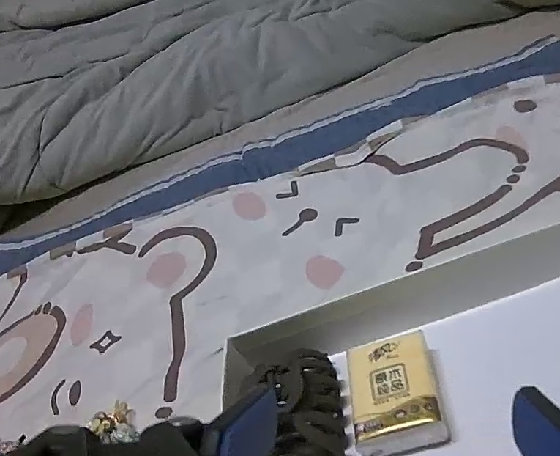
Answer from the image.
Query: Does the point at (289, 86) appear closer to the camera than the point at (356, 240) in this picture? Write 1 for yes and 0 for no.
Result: 0
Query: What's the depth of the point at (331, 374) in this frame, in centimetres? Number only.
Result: 36.0
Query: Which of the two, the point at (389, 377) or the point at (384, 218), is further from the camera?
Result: point at (384, 218)
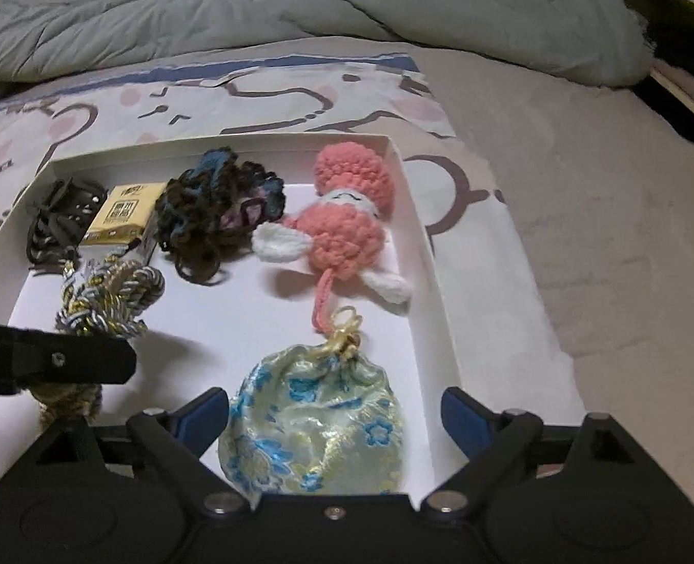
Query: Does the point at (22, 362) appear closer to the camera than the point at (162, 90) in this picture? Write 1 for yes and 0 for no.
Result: 1
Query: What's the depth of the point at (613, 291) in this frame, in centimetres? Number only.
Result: 30.3
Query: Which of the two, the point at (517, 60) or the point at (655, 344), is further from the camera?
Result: point at (517, 60)
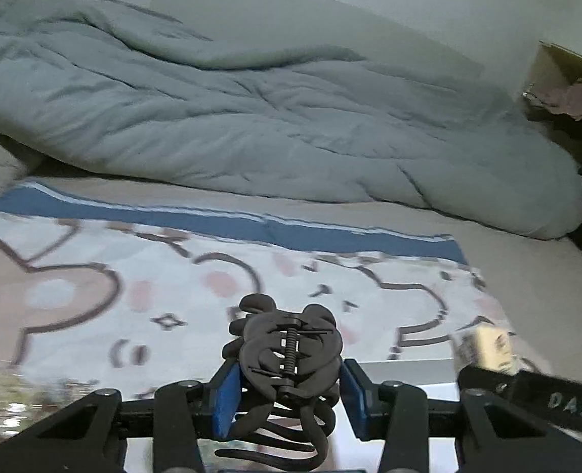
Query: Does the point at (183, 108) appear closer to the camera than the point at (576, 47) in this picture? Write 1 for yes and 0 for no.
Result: 1
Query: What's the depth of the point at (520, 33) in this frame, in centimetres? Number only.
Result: 115.8
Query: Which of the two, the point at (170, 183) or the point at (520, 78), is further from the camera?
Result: point at (520, 78)
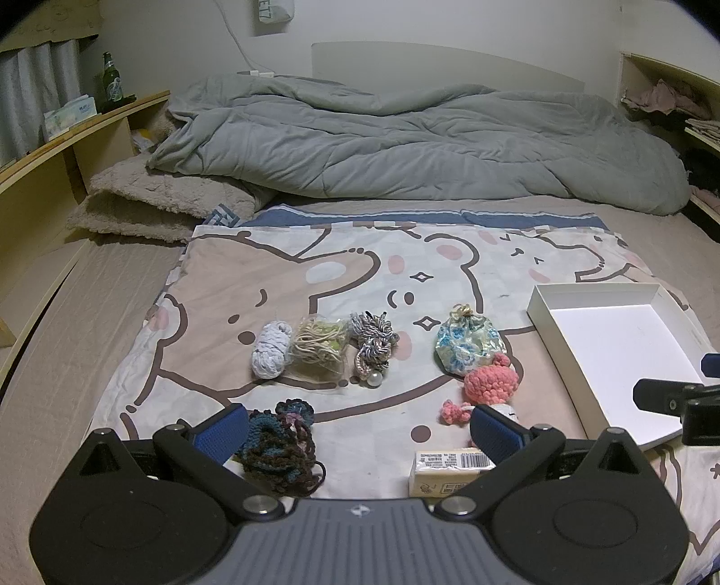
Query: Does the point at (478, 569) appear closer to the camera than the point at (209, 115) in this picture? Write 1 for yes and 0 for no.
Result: 1
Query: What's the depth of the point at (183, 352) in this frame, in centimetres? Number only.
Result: 42.7
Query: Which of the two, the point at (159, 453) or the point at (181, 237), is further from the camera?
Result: point at (181, 237)
